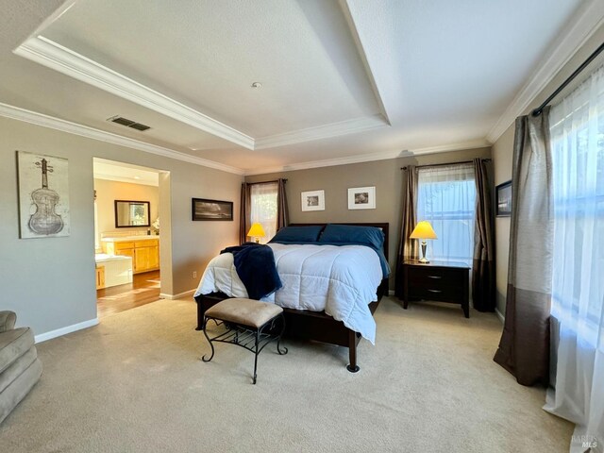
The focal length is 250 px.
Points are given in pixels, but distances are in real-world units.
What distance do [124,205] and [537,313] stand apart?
7770mm

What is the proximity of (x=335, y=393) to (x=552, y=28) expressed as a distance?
9.18 feet

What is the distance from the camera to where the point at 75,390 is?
1.89 m

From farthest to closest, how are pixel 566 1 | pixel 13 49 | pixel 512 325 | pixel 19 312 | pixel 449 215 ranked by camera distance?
pixel 449 215 → pixel 19 312 → pixel 512 325 → pixel 13 49 → pixel 566 1

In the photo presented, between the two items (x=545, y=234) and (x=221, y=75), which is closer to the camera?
(x=545, y=234)

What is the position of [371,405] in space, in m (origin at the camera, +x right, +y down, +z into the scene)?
(0.48, 1.23, 1.72)

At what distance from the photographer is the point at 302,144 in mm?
3764

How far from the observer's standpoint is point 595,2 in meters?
1.34

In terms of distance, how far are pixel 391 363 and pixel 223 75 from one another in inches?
114

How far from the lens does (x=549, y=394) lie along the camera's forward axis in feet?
5.67

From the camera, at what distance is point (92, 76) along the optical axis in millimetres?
2012

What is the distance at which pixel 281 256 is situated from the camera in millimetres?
2727

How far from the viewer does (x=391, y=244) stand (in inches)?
168

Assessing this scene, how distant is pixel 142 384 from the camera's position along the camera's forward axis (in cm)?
195

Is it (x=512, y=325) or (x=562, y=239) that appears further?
(x=512, y=325)

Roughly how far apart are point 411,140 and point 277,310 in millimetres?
3021

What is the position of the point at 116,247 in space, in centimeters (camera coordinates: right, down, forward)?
(-411, 47, 555)

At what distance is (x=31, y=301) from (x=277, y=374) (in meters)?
2.77

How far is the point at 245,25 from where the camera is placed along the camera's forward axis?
1.61 meters

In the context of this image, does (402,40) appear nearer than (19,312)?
Yes

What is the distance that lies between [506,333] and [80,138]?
4923mm

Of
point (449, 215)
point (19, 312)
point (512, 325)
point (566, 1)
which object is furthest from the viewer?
point (449, 215)

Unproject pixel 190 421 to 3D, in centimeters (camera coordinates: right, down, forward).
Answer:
(-71, 123, 159)
